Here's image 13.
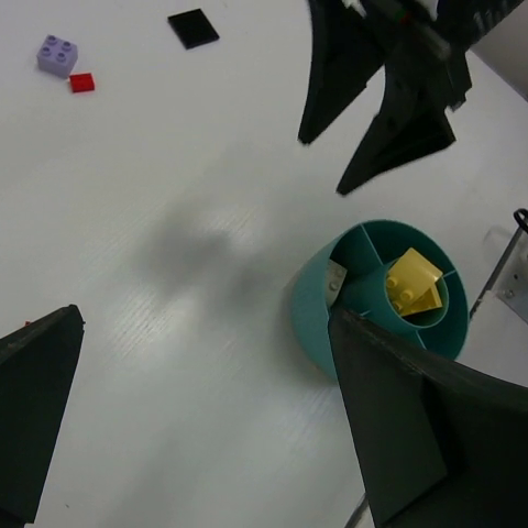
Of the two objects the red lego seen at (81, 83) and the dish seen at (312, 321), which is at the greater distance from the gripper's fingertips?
The red lego.
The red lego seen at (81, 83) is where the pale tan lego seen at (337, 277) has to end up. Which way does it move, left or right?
Left.
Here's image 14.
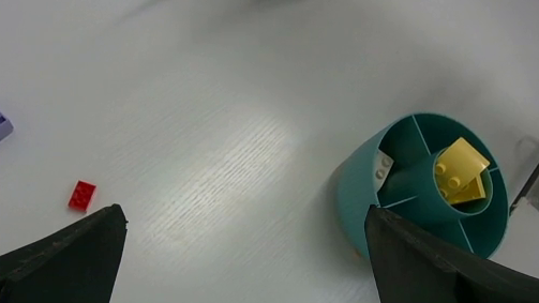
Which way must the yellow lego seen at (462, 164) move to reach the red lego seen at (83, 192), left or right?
Left.
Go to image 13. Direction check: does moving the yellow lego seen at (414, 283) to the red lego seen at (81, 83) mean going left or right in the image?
Left.
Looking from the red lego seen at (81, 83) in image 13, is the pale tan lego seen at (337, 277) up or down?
Down.
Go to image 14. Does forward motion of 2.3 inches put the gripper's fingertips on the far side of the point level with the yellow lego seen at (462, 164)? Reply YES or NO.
NO.
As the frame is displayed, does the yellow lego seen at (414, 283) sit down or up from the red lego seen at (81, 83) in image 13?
Down.
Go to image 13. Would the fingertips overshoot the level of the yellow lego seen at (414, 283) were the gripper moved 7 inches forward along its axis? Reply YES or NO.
YES.
